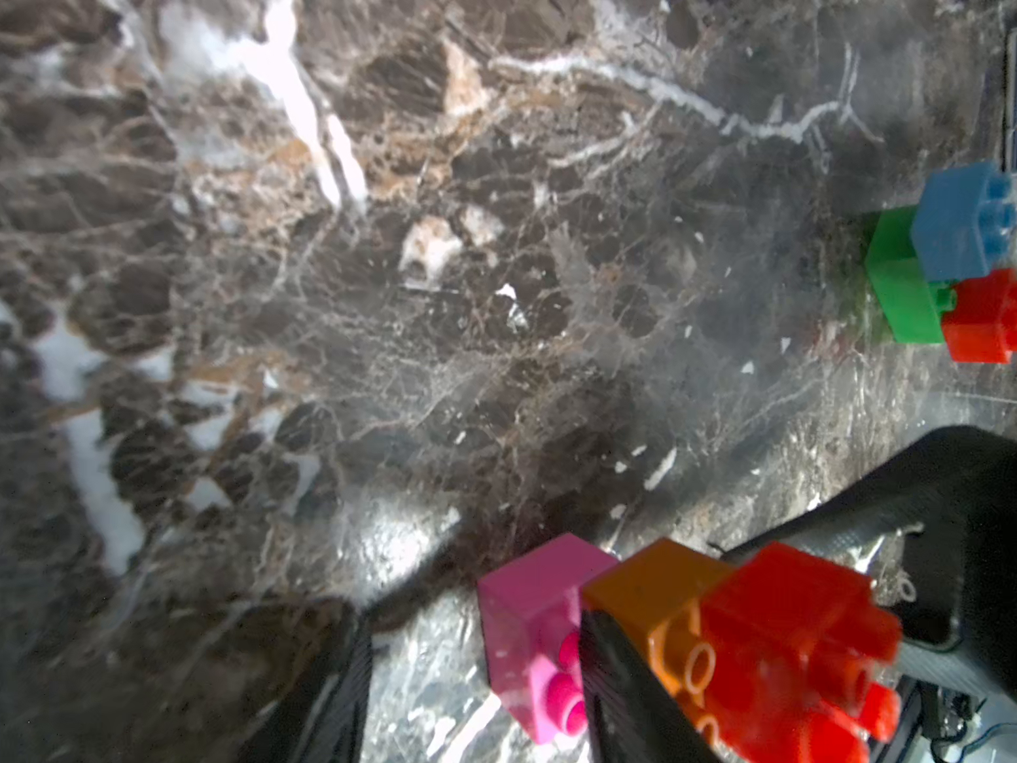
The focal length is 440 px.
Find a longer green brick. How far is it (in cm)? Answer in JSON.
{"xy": [898, 285], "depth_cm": 21.6}
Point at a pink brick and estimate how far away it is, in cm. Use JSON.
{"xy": [531, 612], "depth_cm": 9.7}
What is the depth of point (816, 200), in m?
0.187
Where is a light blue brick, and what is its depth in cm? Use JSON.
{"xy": [959, 219], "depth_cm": 17.9}
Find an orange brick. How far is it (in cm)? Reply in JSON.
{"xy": [652, 586], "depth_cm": 9.7}
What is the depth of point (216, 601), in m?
0.083
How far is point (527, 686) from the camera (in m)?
0.100
